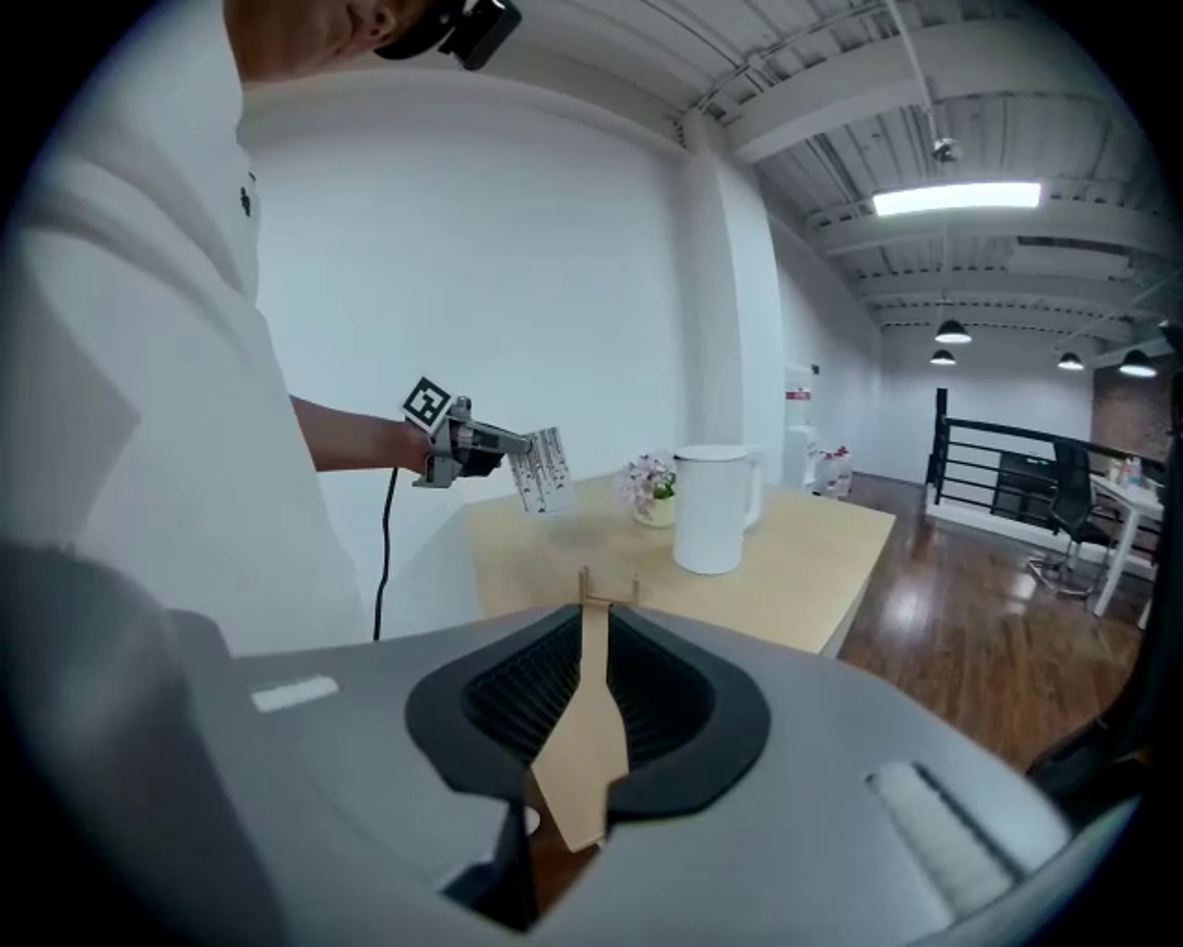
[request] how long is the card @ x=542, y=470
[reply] Approx. 13.4 cm
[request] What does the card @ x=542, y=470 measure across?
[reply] Approx. 8.8 cm
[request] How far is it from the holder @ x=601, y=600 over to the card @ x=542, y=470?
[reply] Approx. 23.3 cm
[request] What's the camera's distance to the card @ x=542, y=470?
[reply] Approx. 42.8 cm
